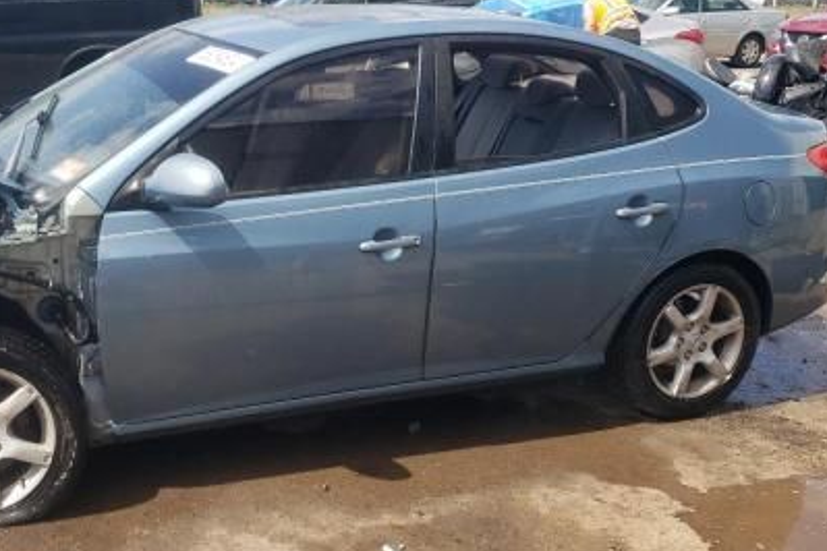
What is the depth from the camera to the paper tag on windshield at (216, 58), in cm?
421.5
